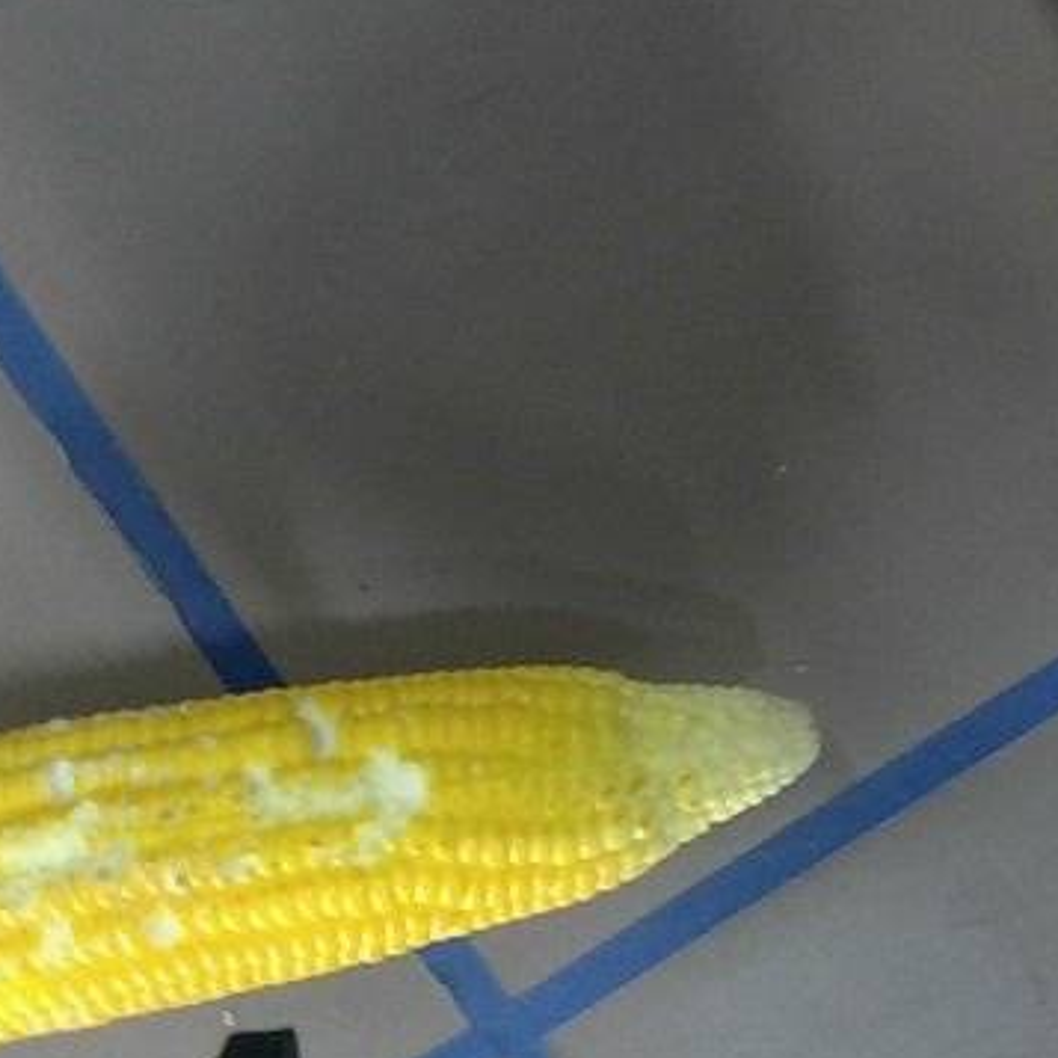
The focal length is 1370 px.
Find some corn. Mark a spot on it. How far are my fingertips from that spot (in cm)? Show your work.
Where the fingertips would meet: pixel (710, 1052), depth ≈ 16.0 cm
Corn: pixel (244, 837), depth ≈ 22.2 cm
Forward = object depth - fingertip depth = 22.2 - 16.0 = 6.2 cm
Right of the fingertips ≈ -7.0 cm
Down from the fingertips ≈ -1.3 cm
Distance = sqrt(forward^2 + right^2 + down^2) = sqrt(6.2^2 + (-7.0)^2 + (-1.3)^2) = 9.4 cm
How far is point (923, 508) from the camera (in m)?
0.264
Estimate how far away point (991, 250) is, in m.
0.258
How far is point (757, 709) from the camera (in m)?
0.241
